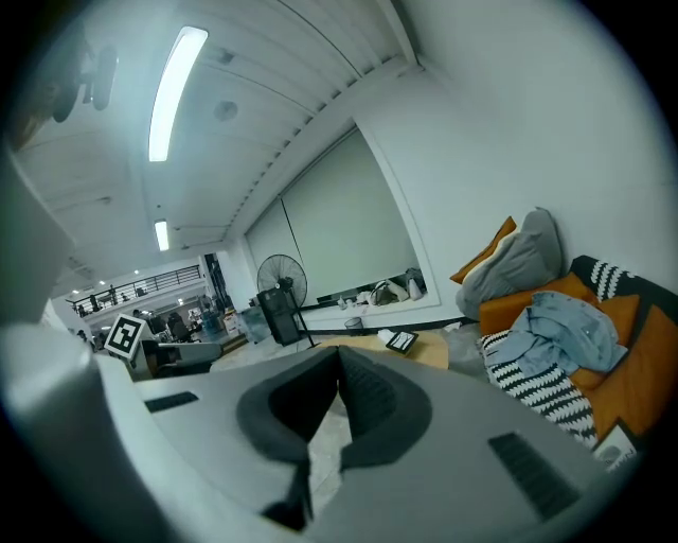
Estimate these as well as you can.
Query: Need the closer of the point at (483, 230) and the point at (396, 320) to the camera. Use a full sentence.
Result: Comparing the point at (483, 230) with the point at (396, 320), the nearer to the camera is the point at (483, 230).
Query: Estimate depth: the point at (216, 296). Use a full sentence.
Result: The distance between the lens and the point at (216, 296) is 6.26m.
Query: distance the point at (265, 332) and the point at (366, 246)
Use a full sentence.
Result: Measured point to point, the point at (265, 332) and the point at (366, 246) are 2.99m apart.
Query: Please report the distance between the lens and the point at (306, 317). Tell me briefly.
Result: The point at (306, 317) sits 2.74m from the camera.
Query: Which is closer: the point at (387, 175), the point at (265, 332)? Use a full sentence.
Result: Out of the point at (387, 175) and the point at (265, 332), closest to the camera is the point at (387, 175).
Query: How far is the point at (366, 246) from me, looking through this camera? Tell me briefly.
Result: The point at (366, 246) lies at roughly 2.02m from the camera.
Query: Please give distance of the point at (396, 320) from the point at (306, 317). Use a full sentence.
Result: A string stretched from the point at (396, 320) to the point at (306, 317) would measure 1.60m.
